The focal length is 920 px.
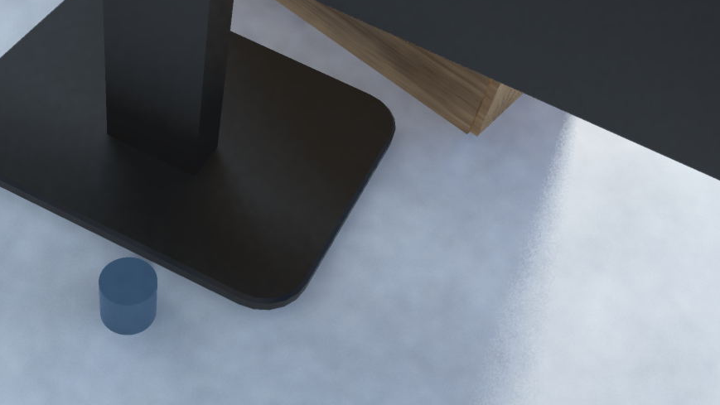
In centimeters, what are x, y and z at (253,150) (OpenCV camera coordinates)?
(-6.0, -2.9, 52.0)

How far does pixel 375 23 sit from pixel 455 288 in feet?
0.529

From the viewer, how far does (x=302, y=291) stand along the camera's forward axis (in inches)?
18.73

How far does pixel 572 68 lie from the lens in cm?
38.5

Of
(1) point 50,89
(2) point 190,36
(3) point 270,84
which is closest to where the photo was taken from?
(2) point 190,36

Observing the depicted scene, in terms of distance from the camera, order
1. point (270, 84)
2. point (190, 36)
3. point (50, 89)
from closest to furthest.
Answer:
1. point (190, 36)
2. point (50, 89)
3. point (270, 84)

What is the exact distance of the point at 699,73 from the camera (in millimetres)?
363

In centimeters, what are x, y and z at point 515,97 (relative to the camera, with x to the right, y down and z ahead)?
(10.1, -6.8, 59.6)

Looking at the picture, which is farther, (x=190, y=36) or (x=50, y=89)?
(x=50, y=89)

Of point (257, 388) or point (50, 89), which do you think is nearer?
point (257, 388)

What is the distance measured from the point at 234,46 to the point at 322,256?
159 mm

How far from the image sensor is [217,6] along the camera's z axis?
1.369 ft

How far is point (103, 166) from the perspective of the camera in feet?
1.616

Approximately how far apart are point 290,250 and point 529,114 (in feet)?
0.665

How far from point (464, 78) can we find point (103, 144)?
21.2cm

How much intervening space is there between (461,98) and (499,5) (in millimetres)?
182

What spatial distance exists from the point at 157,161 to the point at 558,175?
242mm

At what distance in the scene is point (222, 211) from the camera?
48.9 cm

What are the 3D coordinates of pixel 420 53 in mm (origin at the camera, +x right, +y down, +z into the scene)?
(37, -91, 560)

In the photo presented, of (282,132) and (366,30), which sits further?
(366,30)

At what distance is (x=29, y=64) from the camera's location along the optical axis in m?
0.527

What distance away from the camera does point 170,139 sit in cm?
48.6

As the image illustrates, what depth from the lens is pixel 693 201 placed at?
0.577m
